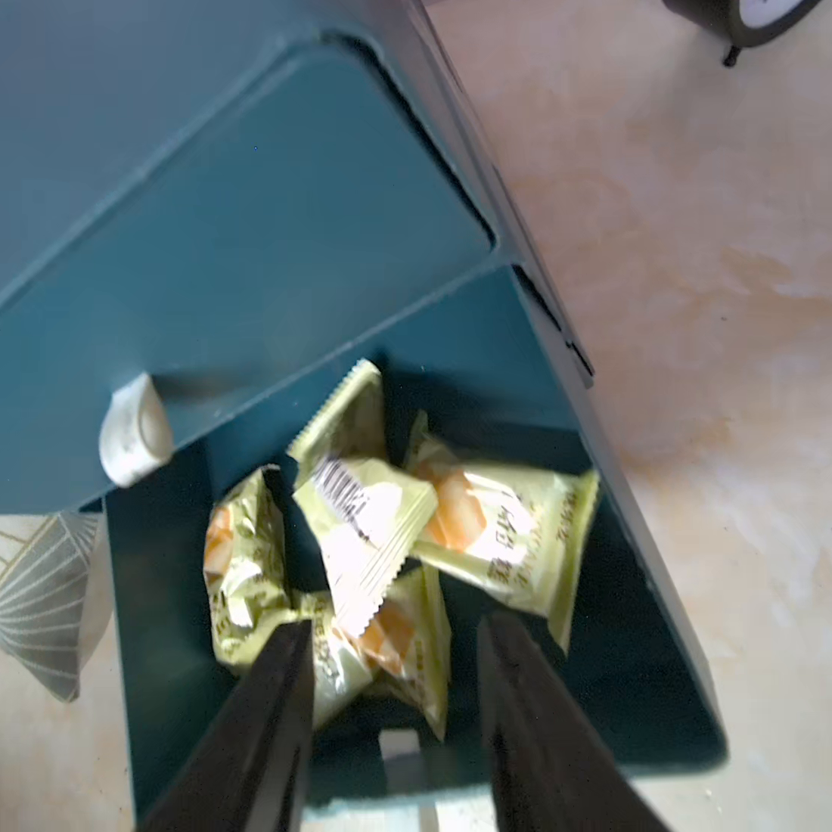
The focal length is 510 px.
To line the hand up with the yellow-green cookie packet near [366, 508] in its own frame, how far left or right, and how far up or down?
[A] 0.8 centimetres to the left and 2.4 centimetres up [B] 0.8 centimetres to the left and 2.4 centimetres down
[B] 0.8 centimetres to the left and 2.4 centimetres down
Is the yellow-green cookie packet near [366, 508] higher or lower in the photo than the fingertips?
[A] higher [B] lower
[A] higher
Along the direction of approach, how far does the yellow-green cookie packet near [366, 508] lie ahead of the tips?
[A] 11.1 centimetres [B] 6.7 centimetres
[B] 6.7 centimetres
